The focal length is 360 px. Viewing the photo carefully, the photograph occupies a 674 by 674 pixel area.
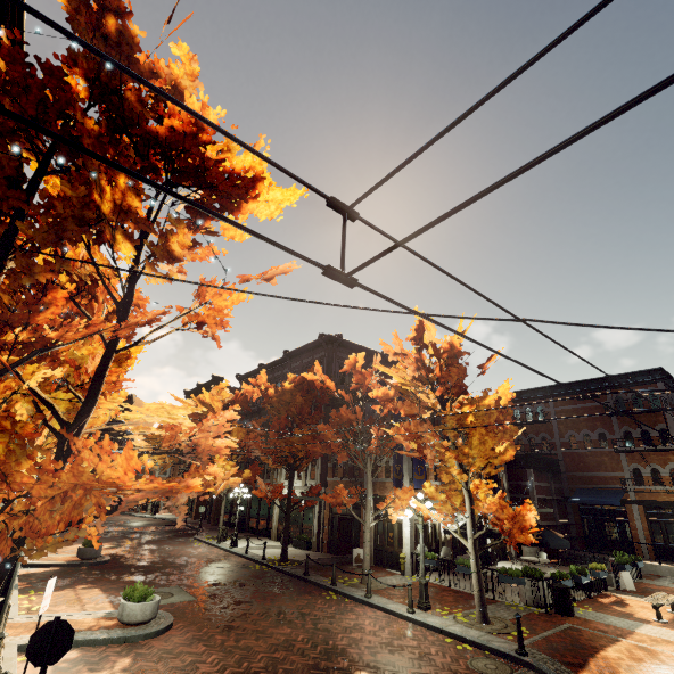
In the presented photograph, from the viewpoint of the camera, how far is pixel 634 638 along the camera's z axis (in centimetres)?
1078

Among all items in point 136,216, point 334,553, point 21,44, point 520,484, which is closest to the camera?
point 136,216

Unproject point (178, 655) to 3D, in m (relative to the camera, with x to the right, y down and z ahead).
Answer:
(-3.75, 7.50, 8.37)

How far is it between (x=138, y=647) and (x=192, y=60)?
12.4 metres

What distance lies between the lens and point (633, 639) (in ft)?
35.0

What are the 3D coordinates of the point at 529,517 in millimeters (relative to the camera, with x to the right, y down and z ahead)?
(5658, 5318, 10641)

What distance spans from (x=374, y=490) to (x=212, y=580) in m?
9.19

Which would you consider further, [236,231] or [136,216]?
[236,231]

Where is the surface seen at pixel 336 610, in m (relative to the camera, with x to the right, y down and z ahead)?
(-0.03, 9.25, 12.08)

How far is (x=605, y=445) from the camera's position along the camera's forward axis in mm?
26604

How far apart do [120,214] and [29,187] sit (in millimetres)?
1349

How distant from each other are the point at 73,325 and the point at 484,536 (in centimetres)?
1728

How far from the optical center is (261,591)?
13.8m

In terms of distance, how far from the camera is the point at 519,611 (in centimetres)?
1255

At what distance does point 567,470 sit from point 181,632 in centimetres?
2846

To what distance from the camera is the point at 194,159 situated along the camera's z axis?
5589mm

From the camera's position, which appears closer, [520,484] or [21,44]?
[21,44]

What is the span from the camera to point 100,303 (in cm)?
694

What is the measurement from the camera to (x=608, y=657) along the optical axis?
30.4ft

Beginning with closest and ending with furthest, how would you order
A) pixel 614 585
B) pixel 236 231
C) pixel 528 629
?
1. pixel 236 231
2. pixel 528 629
3. pixel 614 585

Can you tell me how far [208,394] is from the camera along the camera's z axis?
86.2ft

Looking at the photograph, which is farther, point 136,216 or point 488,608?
point 488,608

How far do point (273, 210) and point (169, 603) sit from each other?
1295 cm
